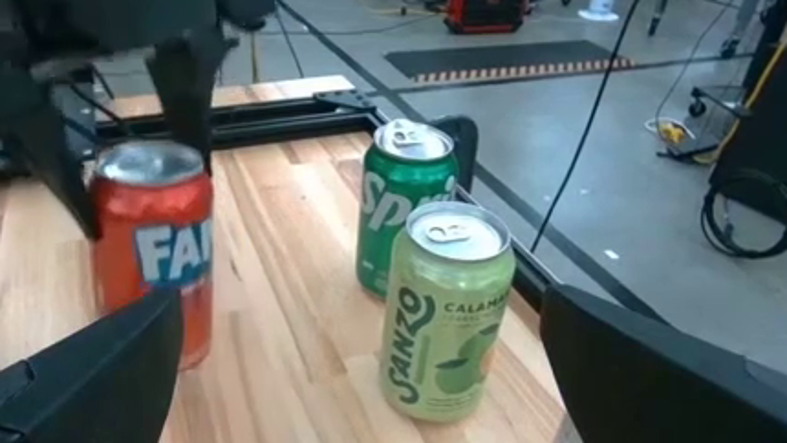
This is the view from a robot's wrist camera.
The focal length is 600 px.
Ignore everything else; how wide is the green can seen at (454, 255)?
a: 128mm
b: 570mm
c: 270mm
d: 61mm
d
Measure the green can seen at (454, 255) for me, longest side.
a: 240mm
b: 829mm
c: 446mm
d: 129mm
d
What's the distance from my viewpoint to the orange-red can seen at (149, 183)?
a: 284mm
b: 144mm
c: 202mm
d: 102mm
a
